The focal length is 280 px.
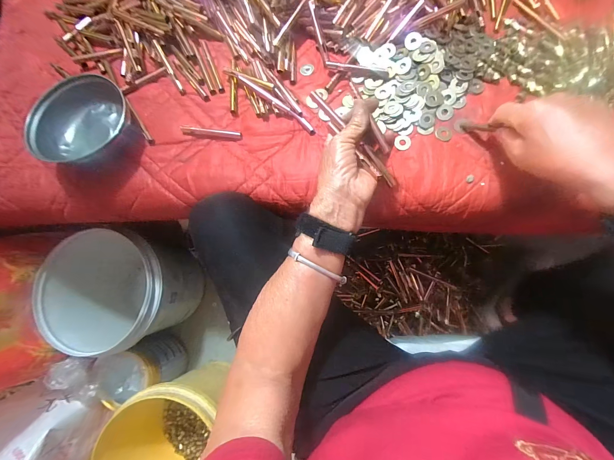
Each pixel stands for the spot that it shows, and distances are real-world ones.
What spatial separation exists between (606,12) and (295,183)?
0.490 metres

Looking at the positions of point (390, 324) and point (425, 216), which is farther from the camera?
point (390, 324)

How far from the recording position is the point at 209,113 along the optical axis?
16.43 inches

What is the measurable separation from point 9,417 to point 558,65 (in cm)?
151.9

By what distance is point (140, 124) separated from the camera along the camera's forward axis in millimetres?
413

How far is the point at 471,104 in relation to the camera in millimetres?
375

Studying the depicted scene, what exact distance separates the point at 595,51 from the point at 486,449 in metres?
0.491

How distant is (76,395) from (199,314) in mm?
324

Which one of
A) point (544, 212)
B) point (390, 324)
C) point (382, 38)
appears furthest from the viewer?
point (390, 324)

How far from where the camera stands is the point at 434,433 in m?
0.241

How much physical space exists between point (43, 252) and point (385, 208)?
81.1cm

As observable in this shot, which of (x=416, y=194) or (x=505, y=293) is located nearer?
(x=416, y=194)

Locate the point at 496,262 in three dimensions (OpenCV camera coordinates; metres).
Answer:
(0.480, 0.082, 0.697)

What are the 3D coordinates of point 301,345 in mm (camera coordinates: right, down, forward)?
(-5, 120, 286)

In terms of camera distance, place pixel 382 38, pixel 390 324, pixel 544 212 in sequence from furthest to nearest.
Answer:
pixel 390 324 > pixel 382 38 > pixel 544 212

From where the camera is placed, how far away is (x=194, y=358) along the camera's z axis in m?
0.829

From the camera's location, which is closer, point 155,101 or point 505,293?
point 155,101

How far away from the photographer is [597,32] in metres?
0.368

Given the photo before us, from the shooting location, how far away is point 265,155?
1.293ft

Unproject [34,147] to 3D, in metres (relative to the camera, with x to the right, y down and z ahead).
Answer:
(-0.365, -0.110, 0.368)

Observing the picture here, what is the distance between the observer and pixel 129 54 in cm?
42.4

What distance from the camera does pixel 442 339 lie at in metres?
0.475

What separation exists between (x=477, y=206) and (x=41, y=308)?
0.860m
